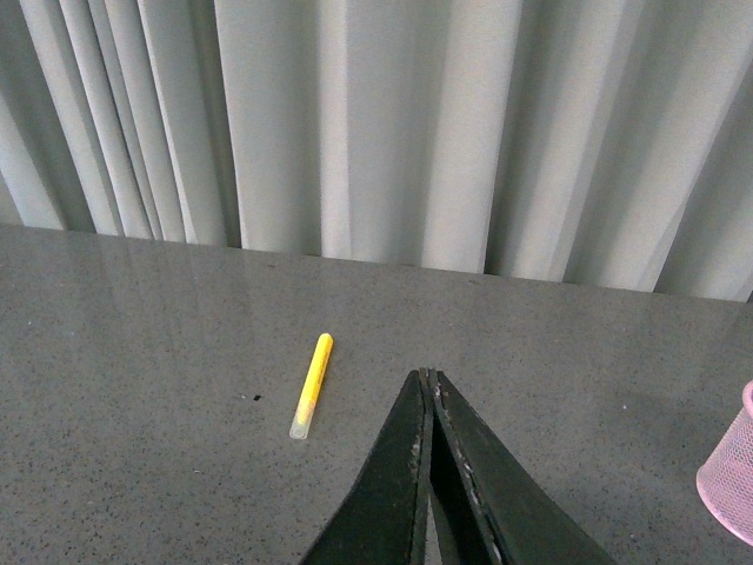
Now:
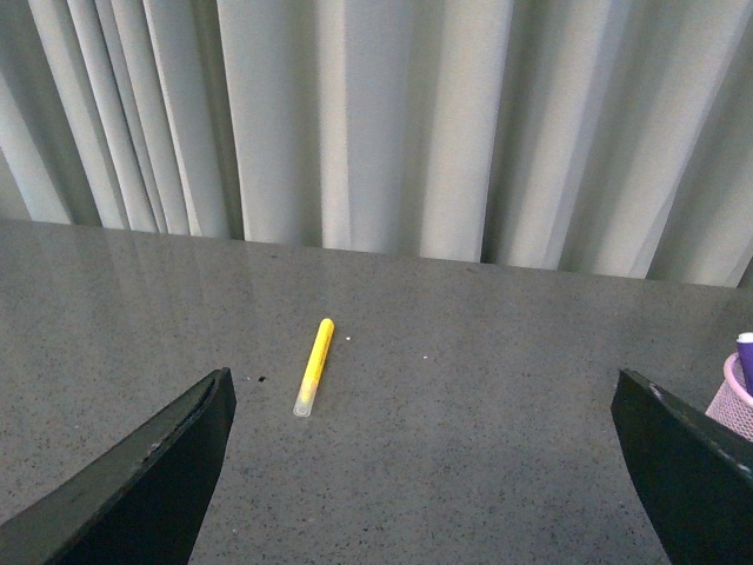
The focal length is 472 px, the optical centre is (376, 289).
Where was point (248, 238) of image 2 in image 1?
[246, 246]
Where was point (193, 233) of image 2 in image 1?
[189, 241]
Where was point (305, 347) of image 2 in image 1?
[302, 363]
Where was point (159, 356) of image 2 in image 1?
[150, 371]
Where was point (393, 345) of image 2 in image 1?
[394, 362]
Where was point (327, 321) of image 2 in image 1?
[326, 336]
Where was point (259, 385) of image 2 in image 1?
[254, 404]
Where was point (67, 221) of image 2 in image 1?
[60, 227]
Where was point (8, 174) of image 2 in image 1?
[0, 178]
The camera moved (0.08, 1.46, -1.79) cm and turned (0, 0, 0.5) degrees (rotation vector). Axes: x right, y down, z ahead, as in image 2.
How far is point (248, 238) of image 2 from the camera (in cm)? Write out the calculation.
Same point in image 1: (246, 246)
Lens distortion: small
Without the rotation = (246, 246) rotated by (0, 0, -0.5) degrees = (246, 247)
Parallax in y = 247 - 238 = 9 px, too small to triangulate
Depth: about 70.0 cm
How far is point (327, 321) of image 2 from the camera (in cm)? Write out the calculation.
Same point in image 1: (326, 336)
Lens distortion: small
Without the rotation = (326, 336) rotated by (0, 0, -0.5) degrees = (326, 336)
Parallax in y = 336 - 321 = 15 px
Pixels from centre = 336 - 289 = 47 px
Depth = (focal length * move down - pixels from centre * move ahead) / parallax = (472 * 1.46 - 47 * (-1.79)) / 15 = (689.12 - (-84.13)) / 15 = 773.25 / 15 = 51.5 cm
